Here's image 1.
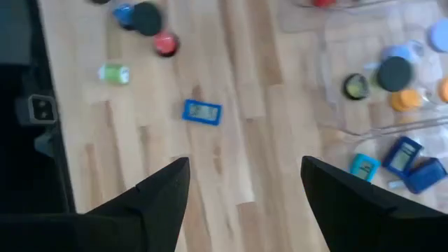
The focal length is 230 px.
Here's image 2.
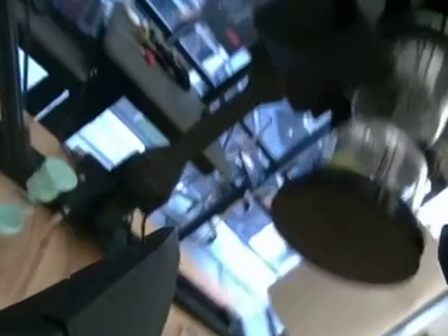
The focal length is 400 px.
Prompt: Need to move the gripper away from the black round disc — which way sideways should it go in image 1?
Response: right

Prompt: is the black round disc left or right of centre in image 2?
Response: right

